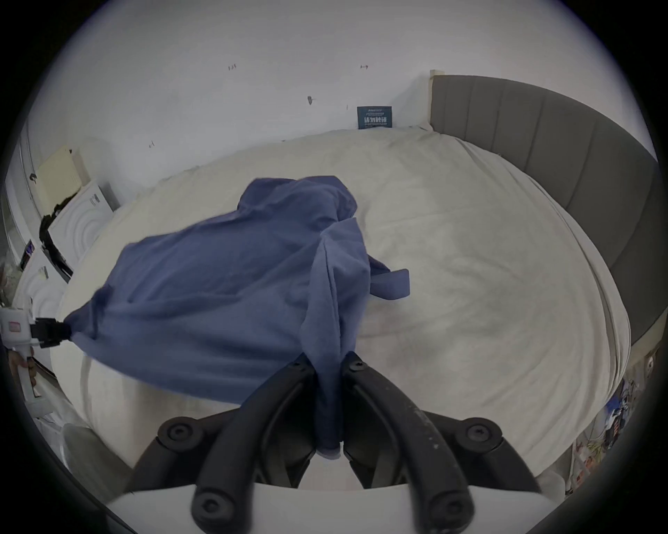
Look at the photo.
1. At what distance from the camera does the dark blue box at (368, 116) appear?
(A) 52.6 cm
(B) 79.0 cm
(B)
